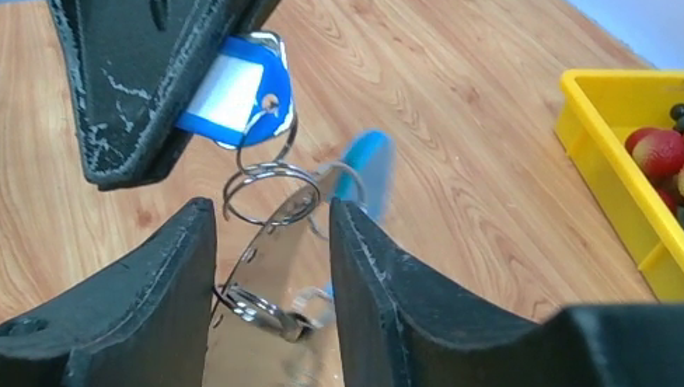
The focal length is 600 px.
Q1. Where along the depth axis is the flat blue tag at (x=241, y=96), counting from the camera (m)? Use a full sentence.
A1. The distance from the camera to the flat blue tag at (x=241, y=96) is 0.122 metres.

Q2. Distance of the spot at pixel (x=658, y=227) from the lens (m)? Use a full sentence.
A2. In this image, the depth of the spot at pixel (x=658, y=227) is roughly 0.459 metres.

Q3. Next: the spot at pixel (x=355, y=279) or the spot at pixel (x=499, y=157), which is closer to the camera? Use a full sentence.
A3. Of the spot at pixel (x=499, y=157) and the spot at pixel (x=355, y=279), the one nearer the lens is the spot at pixel (x=355, y=279).

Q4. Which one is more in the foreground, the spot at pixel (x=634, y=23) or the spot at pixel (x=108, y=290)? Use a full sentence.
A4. Out of the spot at pixel (x=634, y=23) and the spot at pixel (x=108, y=290), closest to the camera is the spot at pixel (x=108, y=290).

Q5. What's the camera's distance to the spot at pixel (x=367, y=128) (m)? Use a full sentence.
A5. The spot at pixel (x=367, y=128) lies at roughly 0.568 metres from the camera.

